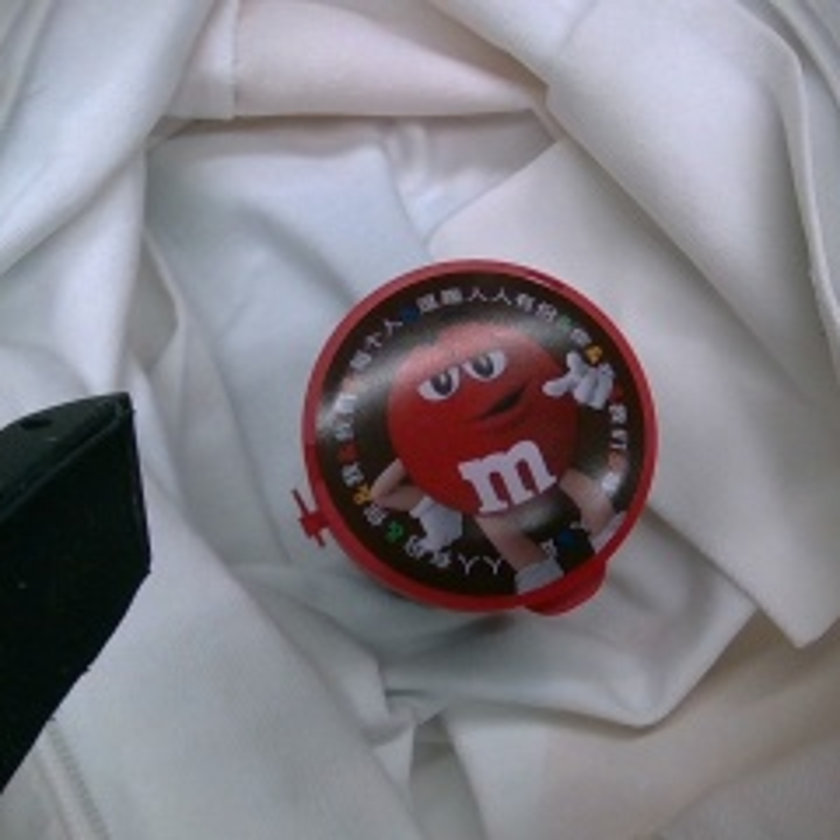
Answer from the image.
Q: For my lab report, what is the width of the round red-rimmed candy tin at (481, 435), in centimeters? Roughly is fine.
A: 6 centimeters
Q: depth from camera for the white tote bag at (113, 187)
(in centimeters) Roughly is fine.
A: 18 centimeters
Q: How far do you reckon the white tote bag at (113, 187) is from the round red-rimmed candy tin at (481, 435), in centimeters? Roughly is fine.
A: 11 centimeters
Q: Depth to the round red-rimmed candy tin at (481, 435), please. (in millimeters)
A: 134 millimeters
